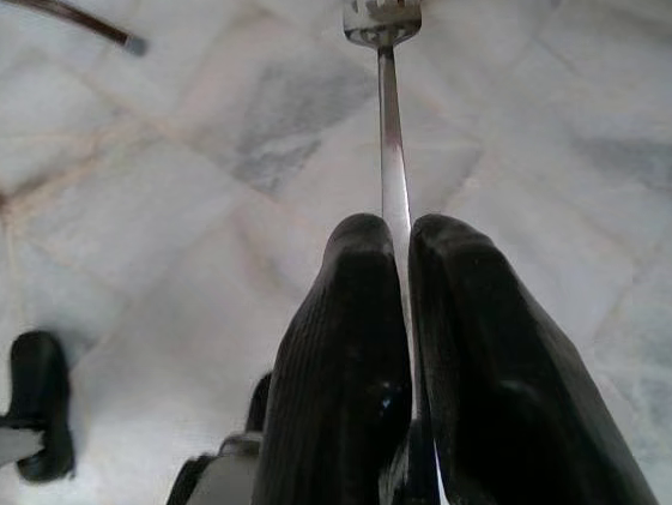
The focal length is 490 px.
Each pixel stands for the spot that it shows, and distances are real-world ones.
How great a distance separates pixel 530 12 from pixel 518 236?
42.6 cm

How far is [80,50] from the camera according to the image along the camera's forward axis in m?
0.759

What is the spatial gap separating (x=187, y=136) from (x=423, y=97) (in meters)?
0.369

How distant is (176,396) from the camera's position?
2.210 feet

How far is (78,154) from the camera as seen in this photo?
28.58 inches

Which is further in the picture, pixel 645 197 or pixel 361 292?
pixel 645 197

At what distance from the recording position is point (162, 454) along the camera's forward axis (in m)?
0.663

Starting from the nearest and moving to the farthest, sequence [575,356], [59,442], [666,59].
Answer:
1. [575,356]
2. [59,442]
3. [666,59]

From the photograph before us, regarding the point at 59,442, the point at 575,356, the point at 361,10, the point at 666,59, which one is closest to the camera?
the point at 575,356

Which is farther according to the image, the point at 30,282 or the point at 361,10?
the point at 30,282

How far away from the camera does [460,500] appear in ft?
0.211

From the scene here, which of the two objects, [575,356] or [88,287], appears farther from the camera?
[88,287]

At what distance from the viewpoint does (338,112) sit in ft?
2.434

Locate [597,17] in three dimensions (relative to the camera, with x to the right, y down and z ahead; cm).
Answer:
(46.7, -42.0, 86.5)

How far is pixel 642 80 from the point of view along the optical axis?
0.843 meters

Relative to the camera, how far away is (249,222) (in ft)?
2.337

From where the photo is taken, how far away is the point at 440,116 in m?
0.748

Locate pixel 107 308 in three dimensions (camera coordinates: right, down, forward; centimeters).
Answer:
(-32.7, 8.0, 69.0)

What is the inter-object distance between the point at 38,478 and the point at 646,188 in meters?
0.958

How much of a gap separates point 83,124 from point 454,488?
0.815 meters

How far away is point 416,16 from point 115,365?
26.72 inches

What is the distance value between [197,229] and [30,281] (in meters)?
0.251

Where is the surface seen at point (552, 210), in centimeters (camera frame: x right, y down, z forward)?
(32.2, -6.3, 72.7)
